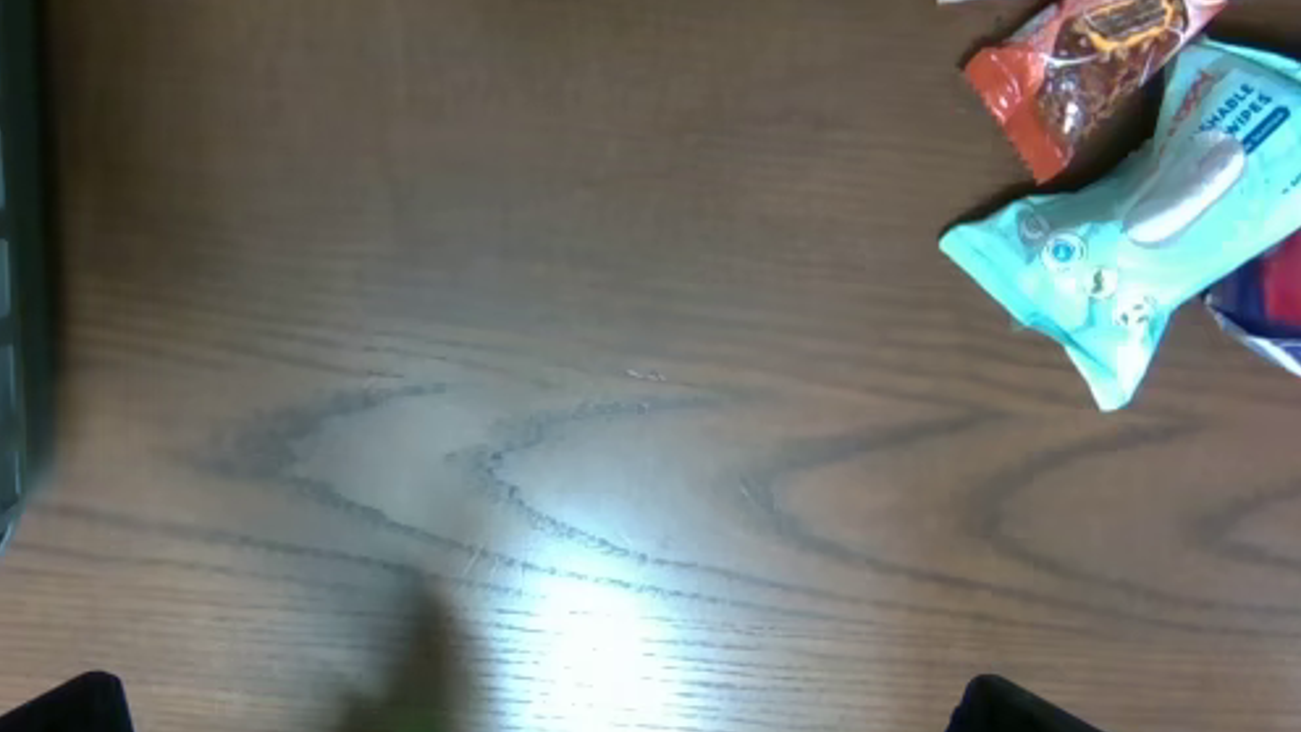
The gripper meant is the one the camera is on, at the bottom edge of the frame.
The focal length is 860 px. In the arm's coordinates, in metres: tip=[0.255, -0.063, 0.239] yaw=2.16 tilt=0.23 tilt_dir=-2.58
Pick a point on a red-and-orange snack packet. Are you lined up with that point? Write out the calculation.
Red-and-orange snack packet: at (1081, 56)
Where the gripper would land: (530, 362)
Offset right in the image ≈ 0.189 m
Offset up in the image ≈ 0.113 m
Image right, in the arm's axes = (cos(yaw), sin(yaw)) = (cos(2.16), sin(2.16)) = (-0.556, 0.831)
Image up, in the arm's axes = (-sin(yaw), cos(yaw)) = (-0.831, -0.556)
Move = offset right × image right + offset up × image up = 0.189 × (-0.556, 0.831) + 0.113 × (-0.831, -0.556) = (-0.199, 0.094) m
New position = tip + move = (0.255, -0.063) + (-0.199, 0.094) = (0.056, 0.031) m
Length of the move = √((-0.199)² + 0.094²) = 0.220 m
Lined up (within 0.02 m)? 0.220 ≥ 0.02, so no
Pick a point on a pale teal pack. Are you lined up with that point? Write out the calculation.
Pale teal pack: at (1097, 258)
Where the gripper would land: (530, 362)
Offset right in the image ≈ 0.194 m
Offset up in the image ≈ 0.045 m
Image right, in the arm's axes = (cos(yaw), sin(yaw)) = (cos(2.16), sin(2.16)) = (-0.556, 0.831)
Image up, in the arm's axes = (-sin(yaw), cos(yaw)) = (-0.831, -0.556)
Move = offset right × image right + offset up × image up = 0.194 × (-0.556, 0.831) + 0.045 × (-0.831, -0.556) = (-0.145, 0.136) m
New position = tip + move = (0.255, -0.063) + (-0.145, 0.136) = (0.110, 0.073) m
Length of the move = √((-0.145)² + 0.136²) = 0.199 m
Lined up (within 0.02 m)? 0.199 ≥ 0.02, so no
